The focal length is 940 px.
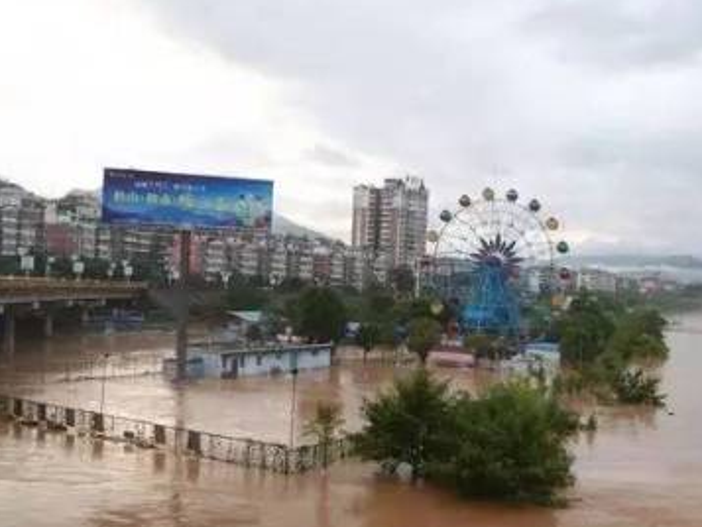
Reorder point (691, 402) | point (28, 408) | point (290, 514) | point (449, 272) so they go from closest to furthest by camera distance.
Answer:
1. point (290, 514)
2. point (28, 408)
3. point (691, 402)
4. point (449, 272)

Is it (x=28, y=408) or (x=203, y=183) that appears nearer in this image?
(x=28, y=408)

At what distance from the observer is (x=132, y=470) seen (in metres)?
21.7

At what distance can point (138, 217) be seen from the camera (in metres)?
38.8

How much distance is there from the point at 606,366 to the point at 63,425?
26369 millimetres

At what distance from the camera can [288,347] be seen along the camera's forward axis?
46.6m

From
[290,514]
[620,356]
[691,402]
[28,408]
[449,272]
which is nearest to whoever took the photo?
[290,514]

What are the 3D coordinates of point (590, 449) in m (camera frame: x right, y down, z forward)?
(6.97, 5.41, 26.65)

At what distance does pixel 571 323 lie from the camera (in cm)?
5728

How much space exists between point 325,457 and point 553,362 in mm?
29427

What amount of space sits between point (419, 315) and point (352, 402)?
23.7 meters

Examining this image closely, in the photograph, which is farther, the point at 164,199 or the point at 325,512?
the point at 164,199

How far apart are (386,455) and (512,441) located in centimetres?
329

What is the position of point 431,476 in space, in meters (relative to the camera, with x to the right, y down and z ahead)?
(1.76, 4.69, 20.44)

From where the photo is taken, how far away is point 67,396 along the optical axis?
114ft

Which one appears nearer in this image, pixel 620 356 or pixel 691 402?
pixel 691 402

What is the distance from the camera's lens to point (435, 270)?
212 feet

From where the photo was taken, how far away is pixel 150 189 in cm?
3910

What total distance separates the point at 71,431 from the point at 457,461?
38.9 ft

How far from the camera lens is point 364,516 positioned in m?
18.0

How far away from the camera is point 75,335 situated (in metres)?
65.5

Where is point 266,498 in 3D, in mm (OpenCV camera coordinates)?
(-1704, 4773, 19185)

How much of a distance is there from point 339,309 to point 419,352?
241 inches
